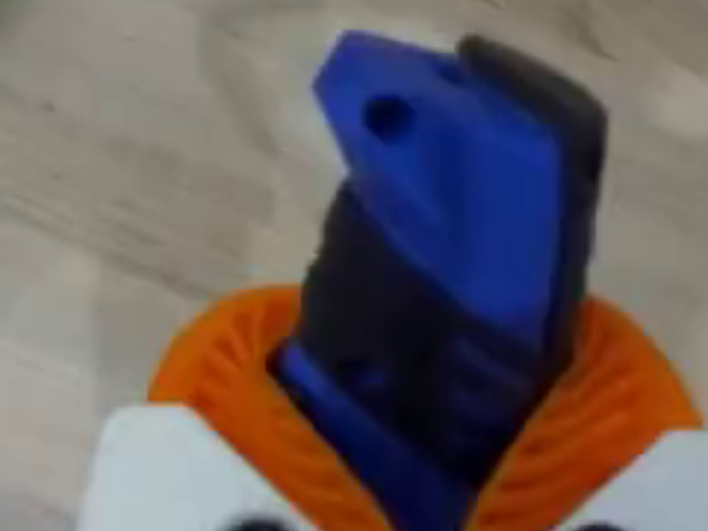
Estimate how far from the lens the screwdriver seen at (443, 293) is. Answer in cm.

about 16.7 cm

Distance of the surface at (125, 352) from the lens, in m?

about 0.388 m

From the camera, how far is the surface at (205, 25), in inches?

about 14.3 in

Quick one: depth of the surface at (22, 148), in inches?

about 14.6 in

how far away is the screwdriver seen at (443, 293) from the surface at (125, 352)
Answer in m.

about 0.242 m

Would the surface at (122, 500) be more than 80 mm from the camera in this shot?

yes

